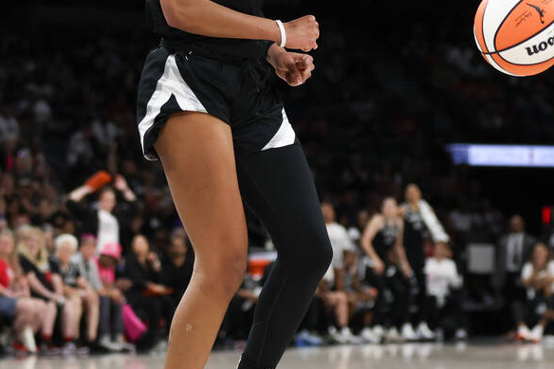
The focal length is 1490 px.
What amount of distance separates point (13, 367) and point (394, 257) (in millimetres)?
7548

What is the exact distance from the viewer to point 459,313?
21.7 meters

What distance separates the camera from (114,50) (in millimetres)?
27497

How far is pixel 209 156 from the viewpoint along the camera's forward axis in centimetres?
462

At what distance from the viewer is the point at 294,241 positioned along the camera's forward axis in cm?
473

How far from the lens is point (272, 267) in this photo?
5.01 m

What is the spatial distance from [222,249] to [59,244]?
1224 cm

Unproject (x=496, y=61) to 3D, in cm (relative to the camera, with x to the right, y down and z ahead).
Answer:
(93, -52, 630)

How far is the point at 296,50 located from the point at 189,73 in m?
0.40

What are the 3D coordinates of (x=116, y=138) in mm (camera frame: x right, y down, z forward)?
(-2558, -740, 23651)

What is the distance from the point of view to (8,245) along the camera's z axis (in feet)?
52.6

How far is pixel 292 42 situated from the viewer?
4.68 m

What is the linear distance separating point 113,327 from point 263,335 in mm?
12442

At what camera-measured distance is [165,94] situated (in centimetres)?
468

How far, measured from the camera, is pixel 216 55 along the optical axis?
4.75 m

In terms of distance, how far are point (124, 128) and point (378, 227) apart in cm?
639

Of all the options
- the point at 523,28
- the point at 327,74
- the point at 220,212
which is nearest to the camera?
the point at 220,212

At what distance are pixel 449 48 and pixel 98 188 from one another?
536 inches

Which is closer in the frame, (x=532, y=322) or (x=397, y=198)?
(x=532, y=322)

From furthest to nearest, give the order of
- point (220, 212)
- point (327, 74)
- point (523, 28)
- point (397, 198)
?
1. point (327, 74)
2. point (397, 198)
3. point (523, 28)
4. point (220, 212)

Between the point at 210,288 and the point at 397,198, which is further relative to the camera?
the point at 397,198

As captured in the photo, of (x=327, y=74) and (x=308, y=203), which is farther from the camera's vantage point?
(x=327, y=74)

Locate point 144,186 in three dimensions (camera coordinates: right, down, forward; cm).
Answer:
(-195, 3, 2192)
